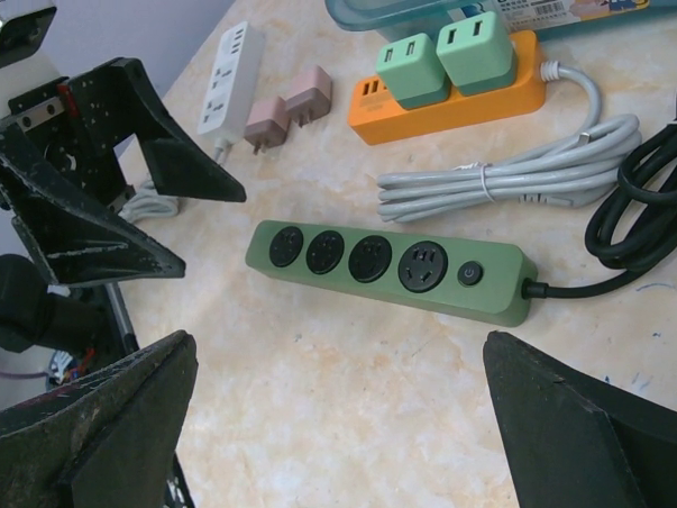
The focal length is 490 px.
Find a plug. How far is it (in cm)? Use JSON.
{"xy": [476, 50], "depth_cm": 30.7}
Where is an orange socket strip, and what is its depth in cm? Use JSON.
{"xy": [384, 123], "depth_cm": 39.8}
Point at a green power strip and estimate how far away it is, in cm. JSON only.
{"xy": [449, 275], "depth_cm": 31.2}
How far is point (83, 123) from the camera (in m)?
0.31
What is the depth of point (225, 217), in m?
0.53
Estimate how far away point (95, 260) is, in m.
0.29
